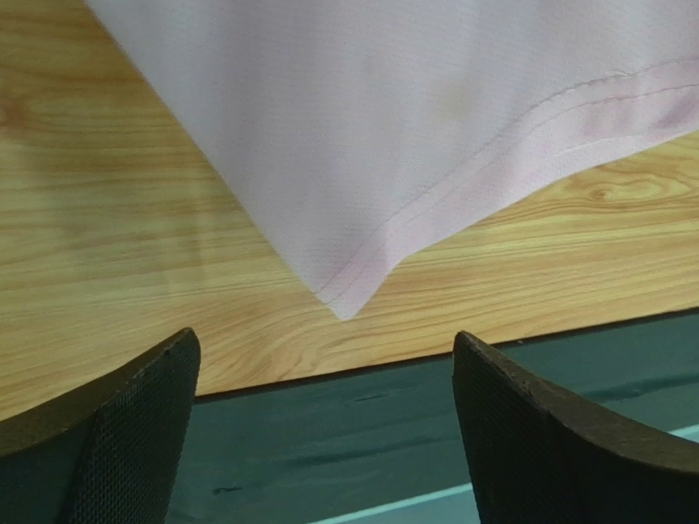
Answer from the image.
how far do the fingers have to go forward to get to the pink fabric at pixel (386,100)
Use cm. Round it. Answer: 4
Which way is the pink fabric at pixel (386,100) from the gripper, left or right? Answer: right
